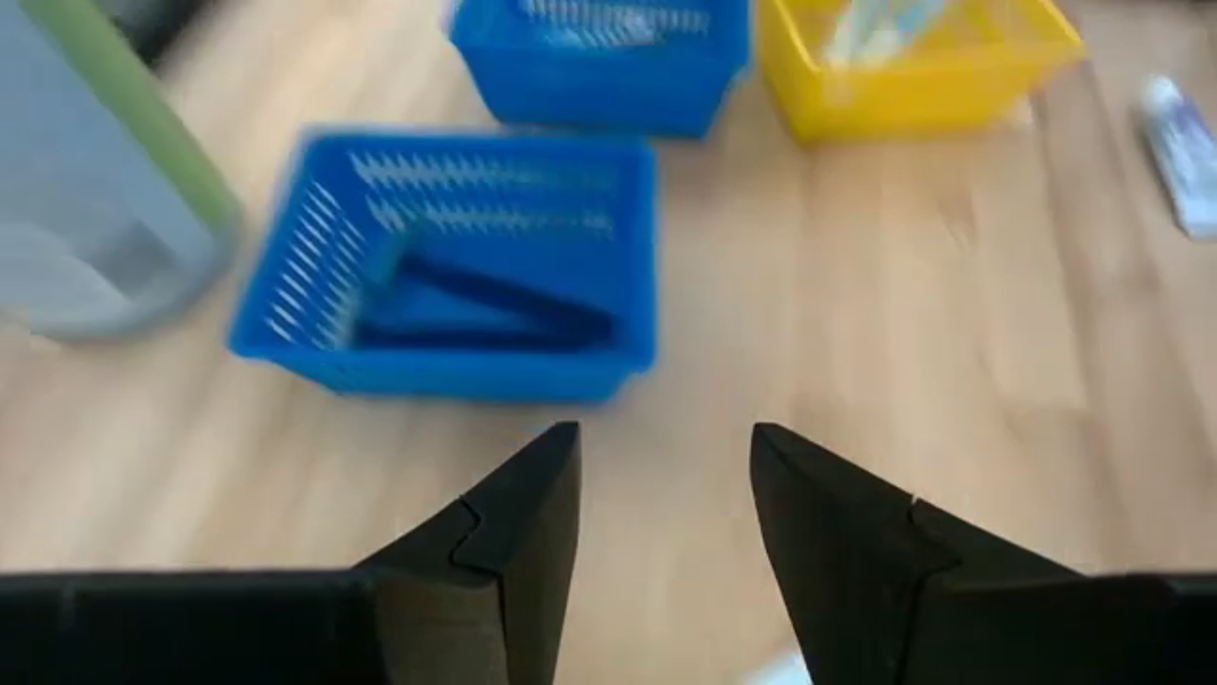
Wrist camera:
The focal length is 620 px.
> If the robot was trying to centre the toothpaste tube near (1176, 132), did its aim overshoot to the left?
yes
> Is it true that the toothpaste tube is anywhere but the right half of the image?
no
